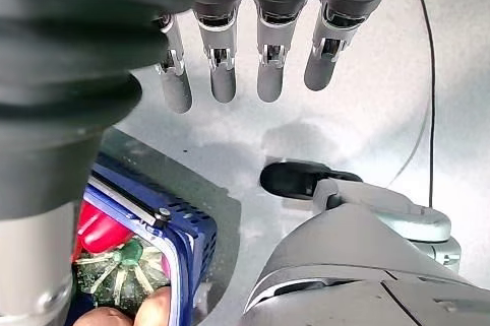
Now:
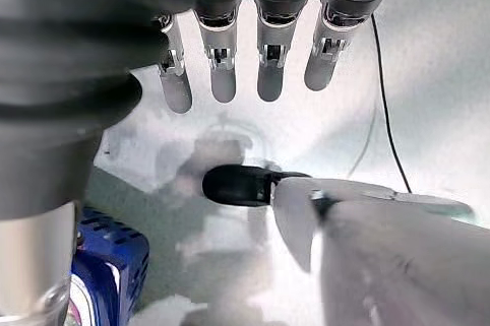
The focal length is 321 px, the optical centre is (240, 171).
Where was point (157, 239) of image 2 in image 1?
[223, 222]
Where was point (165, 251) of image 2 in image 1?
[229, 232]
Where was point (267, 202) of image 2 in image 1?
[312, 197]
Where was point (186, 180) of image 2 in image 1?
[247, 174]
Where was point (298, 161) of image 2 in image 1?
[347, 161]
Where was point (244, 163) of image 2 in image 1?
[298, 160]
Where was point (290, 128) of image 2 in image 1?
[340, 129]
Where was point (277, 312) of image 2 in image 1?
hidden
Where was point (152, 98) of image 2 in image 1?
[221, 105]
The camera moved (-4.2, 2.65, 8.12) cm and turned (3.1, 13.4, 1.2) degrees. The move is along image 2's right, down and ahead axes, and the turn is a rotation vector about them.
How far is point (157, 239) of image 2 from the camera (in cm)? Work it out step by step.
In image 1: (223, 222)
Lens distortion: small
Corrected for the turn = (223, 222) rotated by (-3.1, -13.4, -1.2) degrees = (146, 244)
Parallax in x = 146 − 157 = -11 px
Pixels from centre = 146 − 240 = -94 px
Depth = (focal length × move right − pixels from centre × move ahead) ÷ parallax = (321 × (-4.2) − (-94) × 8.12) ÷ (-11) = (-1348.2 − (-763.28)) ÷ (-11) = -584.92 ÷ (-11) = 53.2 cm
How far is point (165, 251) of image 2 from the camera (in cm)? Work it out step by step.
In image 1: (229, 232)
Lens distortion: small
Corrected for the turn = (229, 232) rotated by (-3.1, -13.4, -1.2) degrees = (153, 254)
Parallax in x = 153 − 165 = -12 px
Pixels from centre = 153 − 240 = -87 px
Depth = (focal length × move right − pixels from centre × move ahead) ÷ parallax = (321 × (-4.2) − (-87) × 8.12) ÷ (-12) = (-1348.2 − (-706.44)) ÷ (-12) = -641.76 ÷ (-12) = 53.5 cm
